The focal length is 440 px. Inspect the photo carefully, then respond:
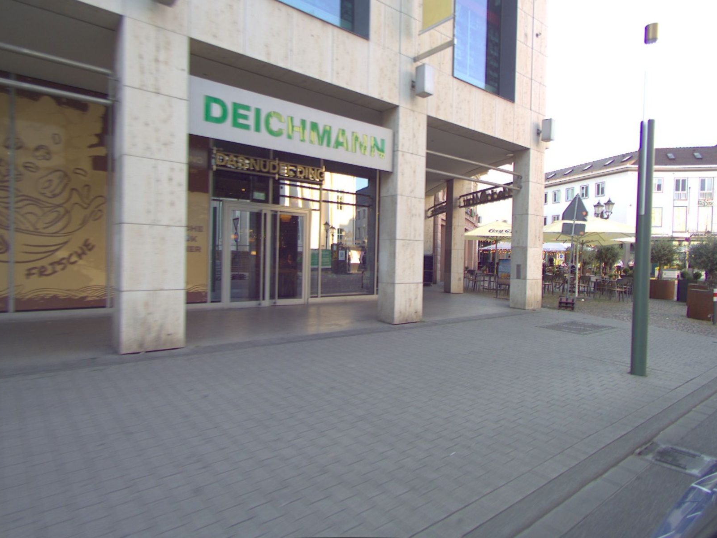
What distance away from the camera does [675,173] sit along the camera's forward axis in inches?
1868

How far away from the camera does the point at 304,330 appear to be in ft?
25.4

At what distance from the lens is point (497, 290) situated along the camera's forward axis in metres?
18.4

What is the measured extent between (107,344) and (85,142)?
4.21m

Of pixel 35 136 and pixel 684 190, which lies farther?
pixel 684 190

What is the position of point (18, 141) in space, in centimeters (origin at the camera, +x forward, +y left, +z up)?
(759, 592, 214)

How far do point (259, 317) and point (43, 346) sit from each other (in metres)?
3.68

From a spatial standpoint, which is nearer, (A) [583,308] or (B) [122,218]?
(B) [122,218]

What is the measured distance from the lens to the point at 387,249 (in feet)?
29.9

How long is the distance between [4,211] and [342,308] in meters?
6.74

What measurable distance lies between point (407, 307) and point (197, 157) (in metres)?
5.50

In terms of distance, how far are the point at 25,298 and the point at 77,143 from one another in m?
2.86

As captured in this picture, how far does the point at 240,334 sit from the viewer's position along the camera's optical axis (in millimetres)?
7182

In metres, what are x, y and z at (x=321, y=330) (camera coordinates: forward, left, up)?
(7.87, 0.65, -1.04)

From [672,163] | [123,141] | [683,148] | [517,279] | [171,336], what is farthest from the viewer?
[683,148]

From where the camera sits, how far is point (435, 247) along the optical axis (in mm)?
22576

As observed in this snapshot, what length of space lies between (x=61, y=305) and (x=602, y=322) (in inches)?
434

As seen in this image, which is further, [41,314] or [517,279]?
[517,279]

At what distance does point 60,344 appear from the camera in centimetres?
603

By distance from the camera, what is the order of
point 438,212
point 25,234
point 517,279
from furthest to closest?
point 438,212 → point 517,279 → point 25,234

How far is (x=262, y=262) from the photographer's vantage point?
34.5 feet

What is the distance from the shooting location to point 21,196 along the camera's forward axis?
301 inches

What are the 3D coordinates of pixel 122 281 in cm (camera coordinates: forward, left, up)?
(575, 309, -16)
